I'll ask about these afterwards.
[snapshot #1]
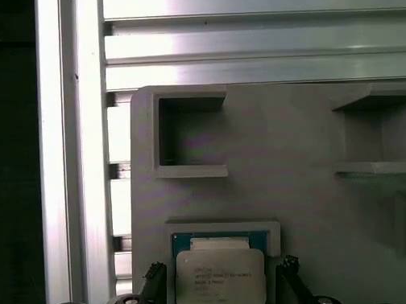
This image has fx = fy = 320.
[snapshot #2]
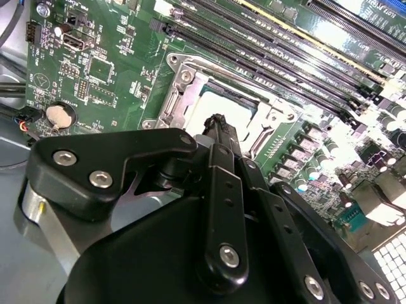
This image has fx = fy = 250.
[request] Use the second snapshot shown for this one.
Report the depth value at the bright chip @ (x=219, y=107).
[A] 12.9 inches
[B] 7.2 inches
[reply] [B] 7.2 inches
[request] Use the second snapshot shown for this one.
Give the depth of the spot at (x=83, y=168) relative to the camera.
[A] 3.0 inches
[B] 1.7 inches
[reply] [A] 3.0 inches
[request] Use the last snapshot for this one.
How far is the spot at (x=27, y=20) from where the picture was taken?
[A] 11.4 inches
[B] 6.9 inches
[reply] [B] 6.9 inches
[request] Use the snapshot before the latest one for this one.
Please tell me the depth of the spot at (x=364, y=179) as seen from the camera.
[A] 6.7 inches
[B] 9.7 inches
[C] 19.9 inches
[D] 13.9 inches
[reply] [A] 6.7 inches
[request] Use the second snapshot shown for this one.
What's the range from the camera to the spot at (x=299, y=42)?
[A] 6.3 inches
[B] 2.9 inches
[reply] [A] 6.3 inches
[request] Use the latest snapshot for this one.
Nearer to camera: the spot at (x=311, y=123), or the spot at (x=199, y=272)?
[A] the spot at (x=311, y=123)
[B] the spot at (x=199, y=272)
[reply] [B] the spot at (x=199, y=272)
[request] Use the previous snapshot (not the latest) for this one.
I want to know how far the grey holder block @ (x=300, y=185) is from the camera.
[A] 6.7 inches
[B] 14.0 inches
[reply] [A] 6.7 inches
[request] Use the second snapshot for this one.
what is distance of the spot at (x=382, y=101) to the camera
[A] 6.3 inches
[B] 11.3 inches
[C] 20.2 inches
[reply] [A] 6.3 inches
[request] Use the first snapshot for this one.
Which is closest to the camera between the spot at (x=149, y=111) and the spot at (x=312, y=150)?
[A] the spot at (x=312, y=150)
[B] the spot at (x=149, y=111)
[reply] [B] the spot at (x=149, y=111)
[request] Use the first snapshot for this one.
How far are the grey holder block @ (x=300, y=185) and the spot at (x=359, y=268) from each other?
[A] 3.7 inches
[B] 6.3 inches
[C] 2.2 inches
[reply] [C] 2.2 inches
